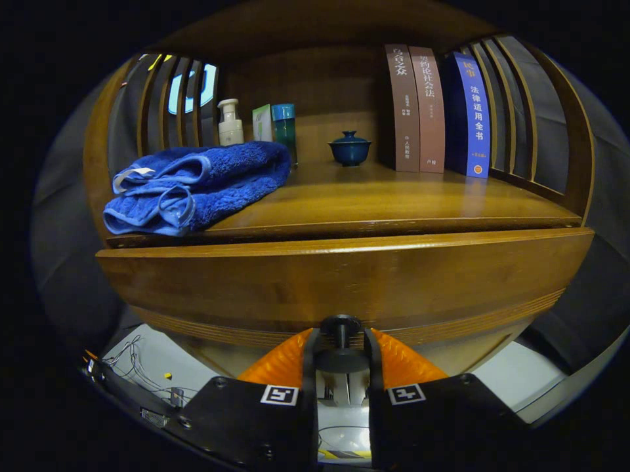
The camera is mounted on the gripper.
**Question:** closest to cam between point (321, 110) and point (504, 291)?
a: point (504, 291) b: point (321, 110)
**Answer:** a: point (504, 291)

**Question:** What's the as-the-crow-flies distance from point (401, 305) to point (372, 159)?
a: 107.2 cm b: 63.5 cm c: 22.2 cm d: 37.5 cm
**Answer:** d: 37.5 cm

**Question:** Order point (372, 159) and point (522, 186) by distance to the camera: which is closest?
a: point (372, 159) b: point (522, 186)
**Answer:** b: point (522, 186)

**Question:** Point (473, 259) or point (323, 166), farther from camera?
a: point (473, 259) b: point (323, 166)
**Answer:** b: point (323, 166)

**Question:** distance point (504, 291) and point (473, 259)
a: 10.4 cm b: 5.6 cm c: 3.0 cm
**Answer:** b: 5.6 cm

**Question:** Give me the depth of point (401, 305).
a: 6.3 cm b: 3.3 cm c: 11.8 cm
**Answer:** c: 11.8 cm

